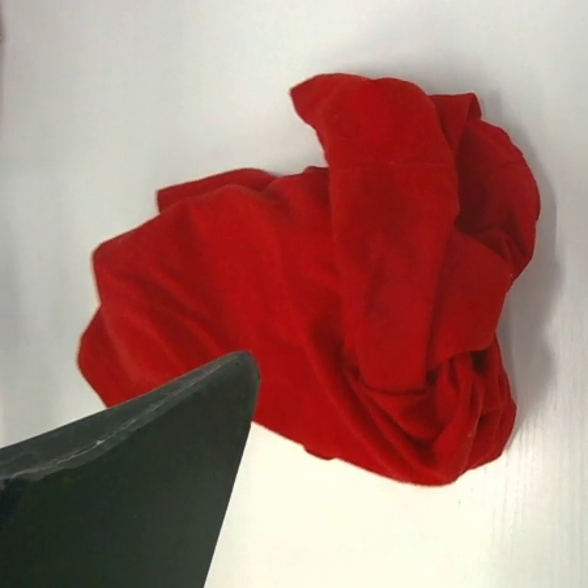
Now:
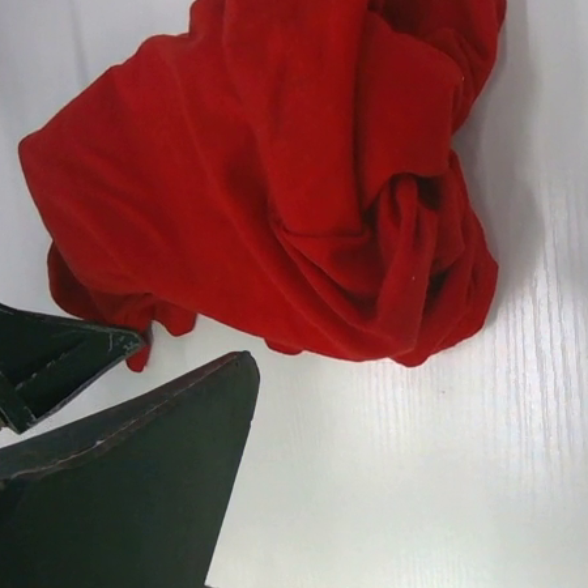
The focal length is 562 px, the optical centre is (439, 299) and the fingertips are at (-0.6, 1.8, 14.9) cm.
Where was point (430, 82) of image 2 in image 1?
[492, 284]
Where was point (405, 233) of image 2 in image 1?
[464, 399]
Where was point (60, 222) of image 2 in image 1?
[126, 328]
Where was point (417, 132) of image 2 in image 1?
[478, 320]
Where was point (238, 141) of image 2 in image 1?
[326, 305]
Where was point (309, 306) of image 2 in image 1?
[373, 440]
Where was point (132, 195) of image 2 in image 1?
[201, 314]
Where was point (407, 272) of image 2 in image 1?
[464, 430]
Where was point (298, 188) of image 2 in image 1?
[382, 356]
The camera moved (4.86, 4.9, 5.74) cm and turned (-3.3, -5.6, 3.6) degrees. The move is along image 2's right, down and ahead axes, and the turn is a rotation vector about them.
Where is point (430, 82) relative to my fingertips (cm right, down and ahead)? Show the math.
In image 1: (492, 284)
Lens distortion: small
With the camera's turn undone = (492, 284) rotated by (3.3, 5.6, -3.6) degrees = (546, 246)
Disparity in y = 246 - 82 = 164 px
Pixels from centre = 246 - 299 = -53 px
Depth = (focal length × move down - pixels from centre × move ahead) / disparity = (562 × 4.9 - (-53) × 5.74) / 164 = (2753.8 - (-304.22)) / 164 = 3058.02 / 164 = 18.6 cm
Right of the camera = (x - centre x) × depth / focal length = (430 - 439) × 18.6 / 562 = -0.3 cm
Down from the camera = (y - centre y) × depth / focal length = (82 - 299) × 18.6 / 562 = -7.2 cm
From the fingertips = (right, down, depth) - fingertips = (-0.3, -7.2, 18.6) - (-0.6, 1.8, 14.9) = (0.3, -9.0, 3.7) cm
Between the fingers? no
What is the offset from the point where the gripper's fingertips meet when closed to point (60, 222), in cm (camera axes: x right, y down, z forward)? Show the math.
In image 1: (126, 328)
Lens distortion: small
With the camera's turn undone = (126, 328) rotated by (3.3, 5.6, -3.6) degrees = (196, 312)
Disparity in x = 196 - 60 = 136 px
Pixels from centre = 196 - 439 = -243 px
Depth = (focal length × move right - pixels from centre × move ahead) / disparity = (562 × 4.86 - (-243) × 5.74) / 136 = (2731.32 - (-1394.82)) / 136 = 4126.14 / 136 = 30.3 cm
Right of the camera ≈ -20.7 cm
Down from the camera ≈ -4.2 cm
From the fingertips = (right, down, depth) - fingertips = (-20.7, -4.2, 30.3) - (-0.6, 1.8, 14.9) = (-20.1, -6.0, 15.4) cm
Between the fingers? no
